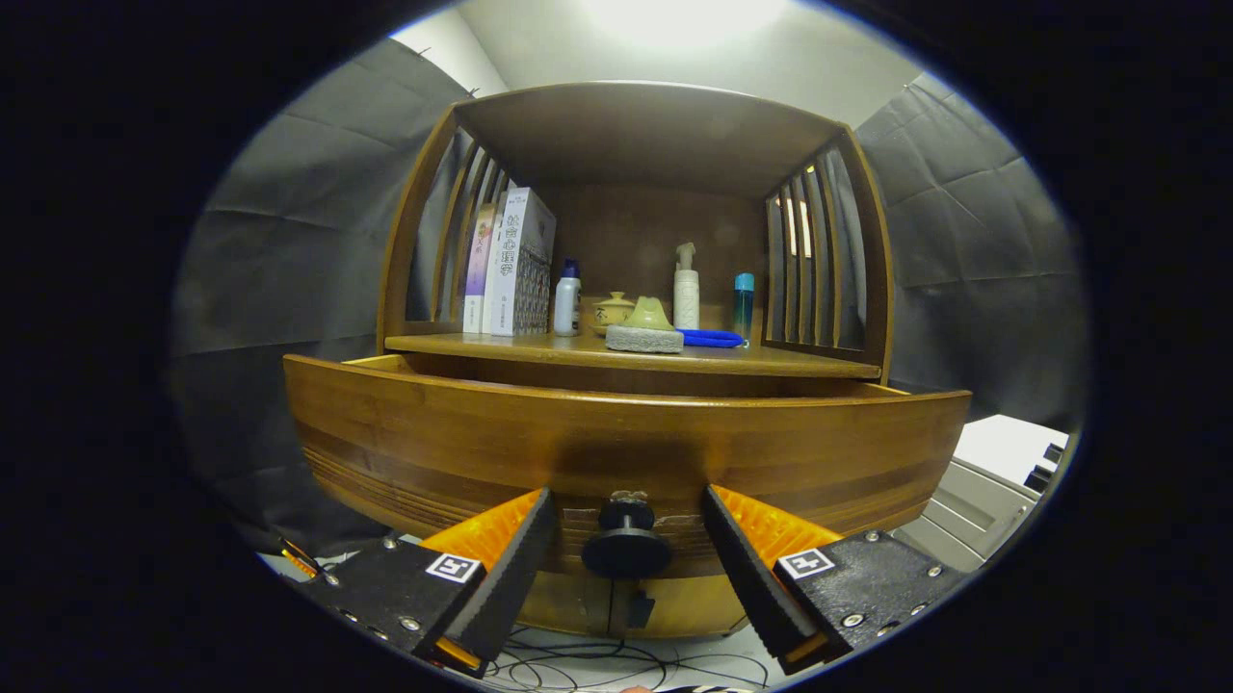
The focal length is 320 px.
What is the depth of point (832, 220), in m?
0.335
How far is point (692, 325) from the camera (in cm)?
51.9
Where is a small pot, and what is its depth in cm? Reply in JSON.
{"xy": [614, 309], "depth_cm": 48.3}
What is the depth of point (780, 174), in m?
0.433
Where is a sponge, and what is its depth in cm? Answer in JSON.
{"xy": [643, 340], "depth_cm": 27.4}
